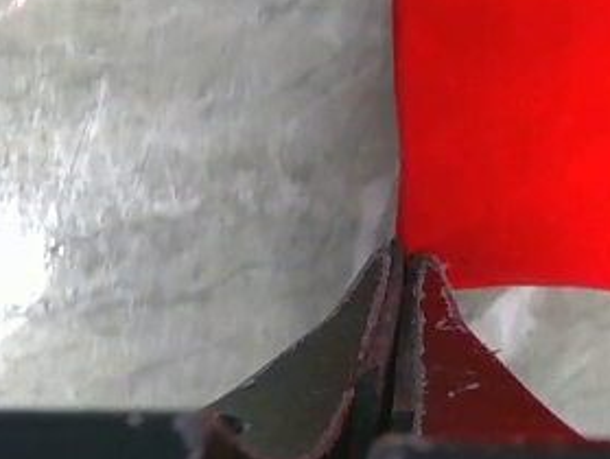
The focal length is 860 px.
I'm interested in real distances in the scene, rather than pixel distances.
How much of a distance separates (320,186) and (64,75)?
54 millimetres

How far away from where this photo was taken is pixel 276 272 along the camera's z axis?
0.187 meters

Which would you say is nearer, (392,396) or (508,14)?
(392,396)

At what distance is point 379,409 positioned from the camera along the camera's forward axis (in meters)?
0.085

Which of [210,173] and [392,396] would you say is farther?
[210,173]

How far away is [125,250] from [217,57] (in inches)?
1.69

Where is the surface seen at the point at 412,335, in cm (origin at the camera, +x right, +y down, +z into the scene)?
(1.3, 1.3, 10.4)

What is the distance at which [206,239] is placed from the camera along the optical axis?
0.183 m

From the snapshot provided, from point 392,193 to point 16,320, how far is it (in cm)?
8.0

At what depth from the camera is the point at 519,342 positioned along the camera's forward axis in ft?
0.659

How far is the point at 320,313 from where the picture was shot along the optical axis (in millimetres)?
191

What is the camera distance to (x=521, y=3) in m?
0.174

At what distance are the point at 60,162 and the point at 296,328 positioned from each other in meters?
0.060

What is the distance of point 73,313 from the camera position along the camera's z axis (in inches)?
7.21

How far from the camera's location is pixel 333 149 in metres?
0.181

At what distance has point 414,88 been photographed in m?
0.179

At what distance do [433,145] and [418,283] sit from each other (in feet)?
0.209

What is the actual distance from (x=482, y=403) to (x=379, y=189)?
0.348ft

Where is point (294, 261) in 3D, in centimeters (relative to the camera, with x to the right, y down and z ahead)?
(-0.2, 0.7, 18.7)

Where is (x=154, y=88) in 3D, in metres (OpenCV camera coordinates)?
(-0.029, -0.028, 0.173)
